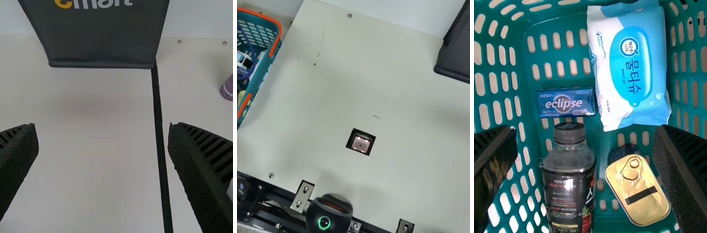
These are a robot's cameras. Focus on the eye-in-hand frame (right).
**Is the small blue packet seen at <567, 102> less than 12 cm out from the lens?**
No.

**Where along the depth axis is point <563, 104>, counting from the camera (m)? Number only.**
0.249

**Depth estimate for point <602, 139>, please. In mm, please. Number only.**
278

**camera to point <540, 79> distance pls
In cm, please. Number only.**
26.6

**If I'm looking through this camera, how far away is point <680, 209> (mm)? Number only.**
78

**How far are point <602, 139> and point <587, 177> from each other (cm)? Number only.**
6.8

